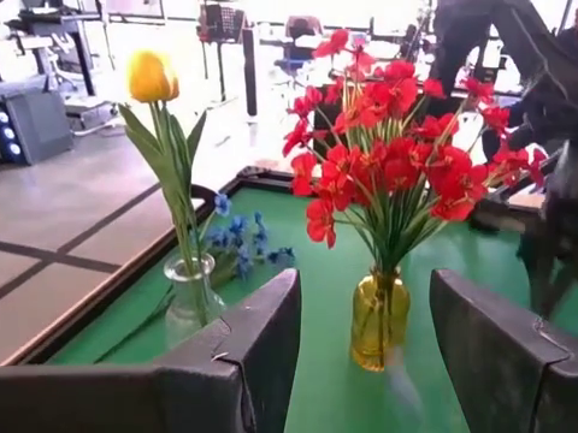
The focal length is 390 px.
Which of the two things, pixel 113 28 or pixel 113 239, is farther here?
pixel 113 28

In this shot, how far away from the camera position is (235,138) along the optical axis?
365.6cm

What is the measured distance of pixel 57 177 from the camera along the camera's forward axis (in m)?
2.989

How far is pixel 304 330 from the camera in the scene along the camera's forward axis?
0.511m

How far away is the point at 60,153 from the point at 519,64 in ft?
12.175

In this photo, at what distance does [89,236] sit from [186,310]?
6.975 feet

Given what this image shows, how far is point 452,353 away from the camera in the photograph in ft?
0.285

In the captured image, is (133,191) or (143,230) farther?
(133,191)

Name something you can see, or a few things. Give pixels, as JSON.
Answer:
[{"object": "clear vase", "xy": [192, 298]}]

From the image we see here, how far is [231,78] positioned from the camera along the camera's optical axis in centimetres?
422.6

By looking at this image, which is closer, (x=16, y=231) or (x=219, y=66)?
(x=16, y=231)

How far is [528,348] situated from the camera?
0.193 feet

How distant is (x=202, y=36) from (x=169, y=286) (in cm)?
390.6

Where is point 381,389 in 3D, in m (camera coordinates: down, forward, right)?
(0.195, 0.427, 0.104)

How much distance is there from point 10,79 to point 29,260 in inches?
72.61

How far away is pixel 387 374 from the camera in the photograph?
44.4 centimetres

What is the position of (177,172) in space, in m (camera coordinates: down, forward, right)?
(-0.041, 0.380, -0.103)

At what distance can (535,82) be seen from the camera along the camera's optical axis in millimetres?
405
